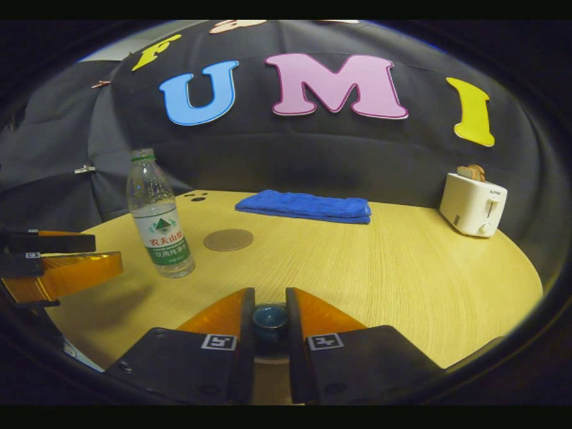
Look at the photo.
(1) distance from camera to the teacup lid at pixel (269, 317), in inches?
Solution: 4.1 in
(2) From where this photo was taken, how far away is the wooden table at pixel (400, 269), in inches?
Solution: 11.5 in
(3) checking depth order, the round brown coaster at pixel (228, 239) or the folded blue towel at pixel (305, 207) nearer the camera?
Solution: the round brown coaster
